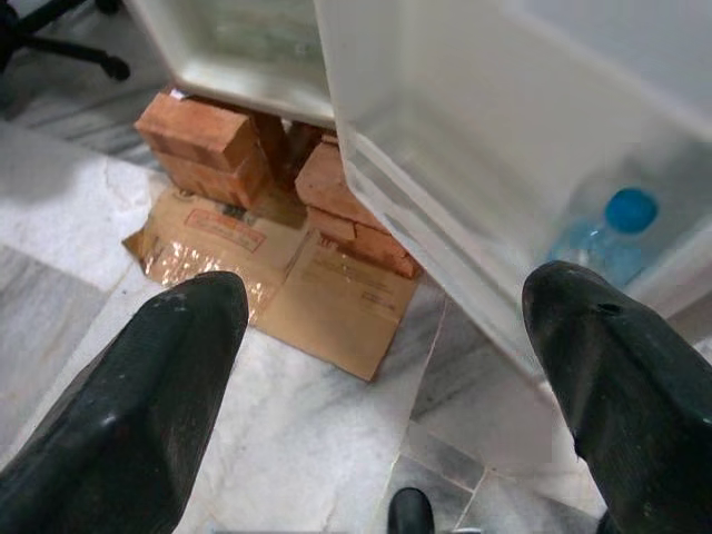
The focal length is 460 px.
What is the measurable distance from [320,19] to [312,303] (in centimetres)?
54.7

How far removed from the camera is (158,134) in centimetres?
83.3

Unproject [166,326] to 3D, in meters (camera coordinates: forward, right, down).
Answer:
(0.068, -0.029, 0.009)

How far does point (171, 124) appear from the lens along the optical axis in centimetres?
83.5

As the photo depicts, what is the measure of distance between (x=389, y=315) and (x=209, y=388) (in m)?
0.755

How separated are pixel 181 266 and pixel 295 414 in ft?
1.261

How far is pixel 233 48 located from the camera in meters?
0.822

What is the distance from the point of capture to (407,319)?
0.824m

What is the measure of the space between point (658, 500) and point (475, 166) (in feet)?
1.416

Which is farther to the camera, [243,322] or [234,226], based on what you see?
[234,226]

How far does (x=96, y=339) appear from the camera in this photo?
0.875 m

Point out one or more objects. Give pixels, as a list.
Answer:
- blue cap (632, 209)

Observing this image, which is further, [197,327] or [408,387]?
[408,387]

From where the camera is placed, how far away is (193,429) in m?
0.071

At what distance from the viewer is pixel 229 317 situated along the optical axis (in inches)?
3.51

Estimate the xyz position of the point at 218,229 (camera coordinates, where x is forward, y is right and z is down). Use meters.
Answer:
(0.947, -0.293, -0.075)

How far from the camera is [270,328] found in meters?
0.843

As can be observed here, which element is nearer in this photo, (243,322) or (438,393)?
(243,322)
